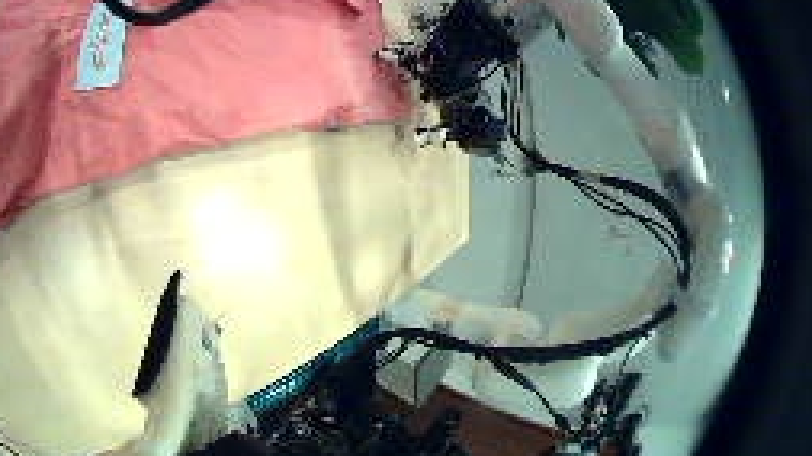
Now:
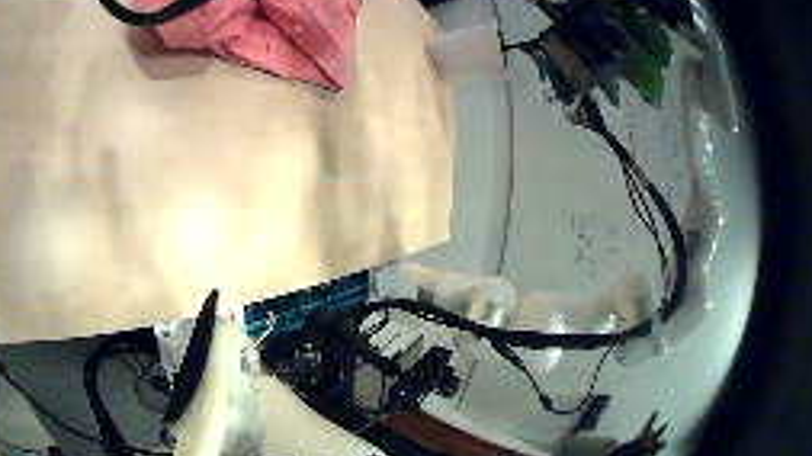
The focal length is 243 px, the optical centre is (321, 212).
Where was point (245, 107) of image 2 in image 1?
[164, 216]
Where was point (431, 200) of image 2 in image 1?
[444, 206]
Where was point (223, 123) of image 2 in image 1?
[143, 249]
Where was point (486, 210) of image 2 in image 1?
[508, 185]
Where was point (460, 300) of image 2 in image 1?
[480, 339]
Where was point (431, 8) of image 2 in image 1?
out of view
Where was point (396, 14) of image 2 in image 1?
out of view
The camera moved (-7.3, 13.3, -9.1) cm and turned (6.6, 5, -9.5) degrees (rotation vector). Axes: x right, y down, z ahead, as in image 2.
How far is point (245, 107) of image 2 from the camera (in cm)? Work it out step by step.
In image 1: (164, 216)
Lens distortion: too large to triangulate
Estimated depth ≈ 28.5 cm
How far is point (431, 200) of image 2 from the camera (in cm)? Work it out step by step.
In image 1: (444, 206)
Lens distortion: too large to triangulate
Estimated depth ≈ 67.3 cm
